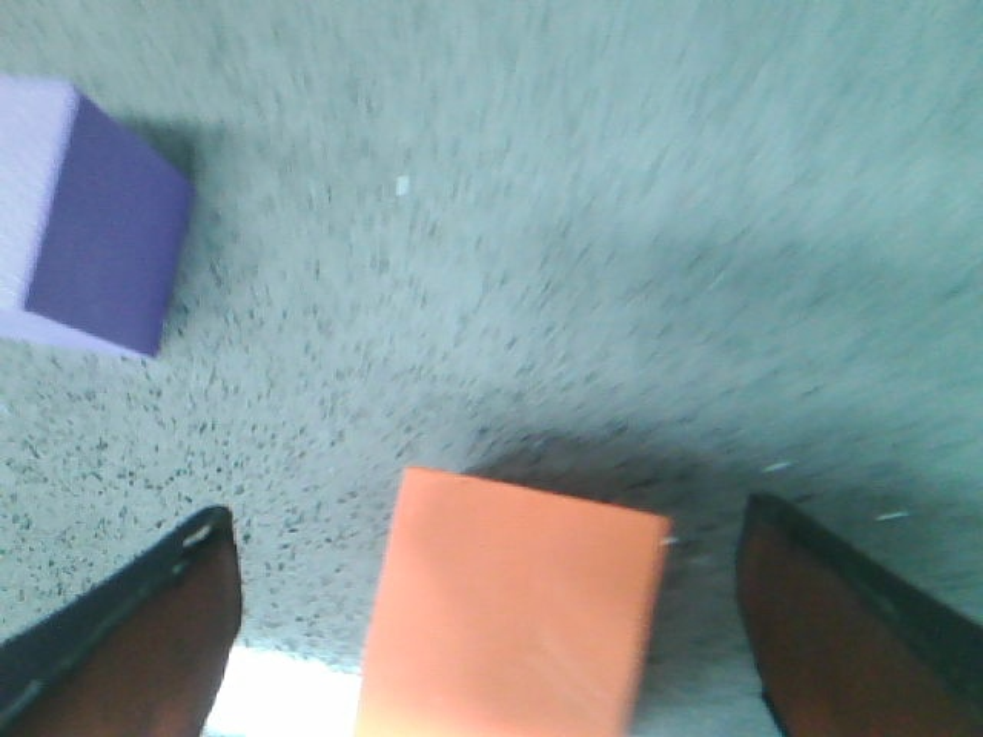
To give the rough orange block at column 510, row 628 more sideways clearance from the purple block at column 94, row 206, which way should the rough orange block at column 510, row 628 be slid in the image, right or left? Right.
If a robot mixed up left and right and fetched what it thought was the left one of the rough orange block at column 510, row 628 and the purple block at column 94, row 206 in this image, which would it bring, the rough orange block at column 510, row 628 or the purple block at column 94, row 206? The rough orange block.
